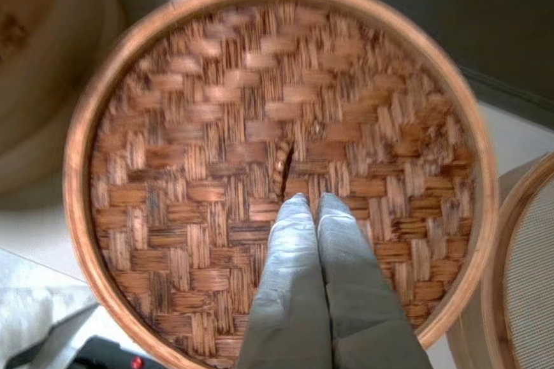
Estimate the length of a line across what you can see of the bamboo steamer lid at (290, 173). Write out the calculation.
Physical size ≈ 27.3 cm
Opposite edges: (68, 222), (485, 132)
Size in the image = √((485 - 68)² + (222 - 132)²) = 427 px
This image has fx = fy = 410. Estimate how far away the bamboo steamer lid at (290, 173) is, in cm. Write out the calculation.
Depth = focal length × physical size / size in the image = 410 × 27.3 / 427 = 26.2 cm
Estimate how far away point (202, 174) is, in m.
0.255
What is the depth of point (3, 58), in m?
0.244
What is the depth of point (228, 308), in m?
0.247
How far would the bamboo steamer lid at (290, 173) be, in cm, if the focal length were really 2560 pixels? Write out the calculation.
Depth = focal length × physical size / size in the image = 2560 × 27.3 / 427 = 163.7 cm
